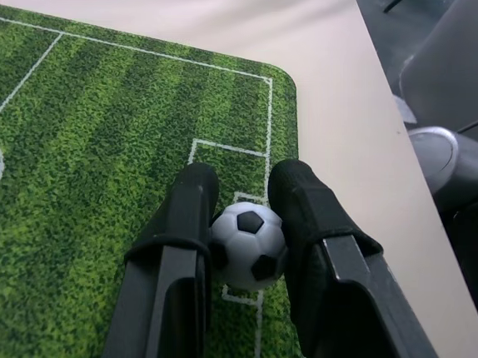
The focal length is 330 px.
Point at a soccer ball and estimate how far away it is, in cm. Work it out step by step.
Position in the image: (246, 246)
Edges: (239, 203), (256, 290)
Apparent span = sqrt((256 - 239)^2 + (290 - 203)^2) = 89 px
True span: about 2.2 cm
Distance from the camera = focal length * true span / apparent span = 330 * 2.2 / 89 = 8.2 cm
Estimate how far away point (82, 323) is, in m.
0.089
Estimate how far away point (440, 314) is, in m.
0.106
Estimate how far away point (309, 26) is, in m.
0.206
